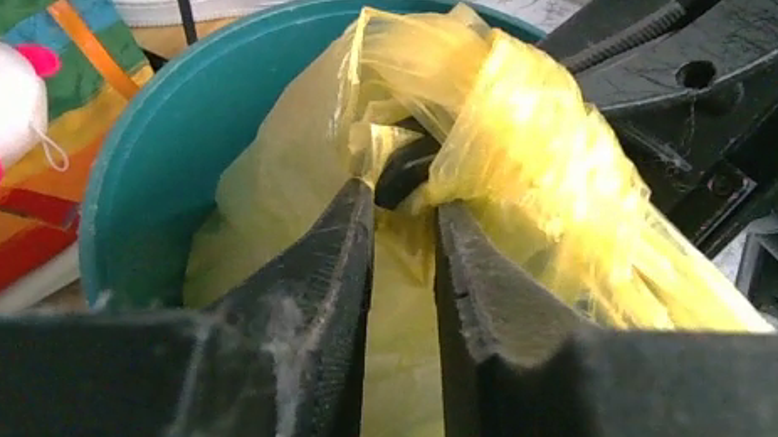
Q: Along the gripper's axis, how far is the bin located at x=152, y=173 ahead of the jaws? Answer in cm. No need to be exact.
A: Roughly 7 cm
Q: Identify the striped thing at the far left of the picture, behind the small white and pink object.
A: Multicoloured striped fabric-like item
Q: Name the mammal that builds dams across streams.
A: Beaver
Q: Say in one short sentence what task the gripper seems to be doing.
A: It seems to be handling a plastic bag in a round container.
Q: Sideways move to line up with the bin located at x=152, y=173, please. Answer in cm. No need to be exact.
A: Left: 10 cm
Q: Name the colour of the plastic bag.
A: Yellow
